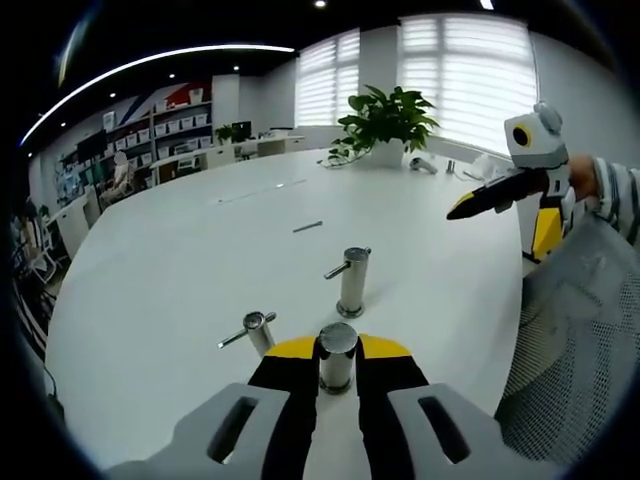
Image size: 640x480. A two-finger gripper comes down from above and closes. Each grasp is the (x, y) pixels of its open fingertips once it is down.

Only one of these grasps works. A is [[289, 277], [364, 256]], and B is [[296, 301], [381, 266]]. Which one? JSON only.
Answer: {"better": "B", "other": "misses"}

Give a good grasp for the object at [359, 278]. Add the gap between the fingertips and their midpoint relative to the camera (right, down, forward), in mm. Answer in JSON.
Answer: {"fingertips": [[320, 278], [385, 288]], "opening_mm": 57, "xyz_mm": [16, 33, 180]}

